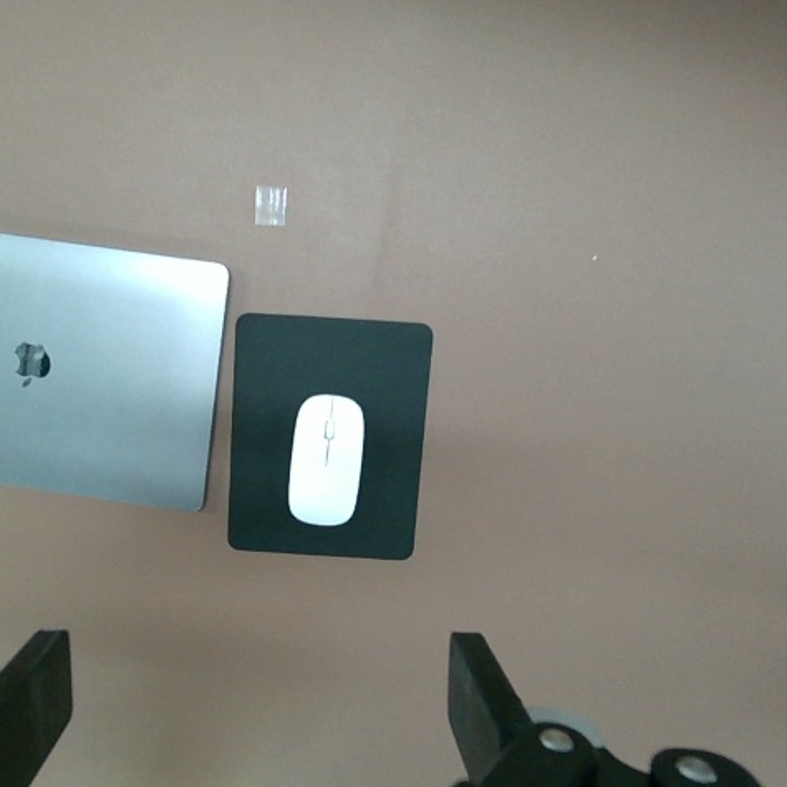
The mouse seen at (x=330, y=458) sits 388 mm from the gripper's fingertips.
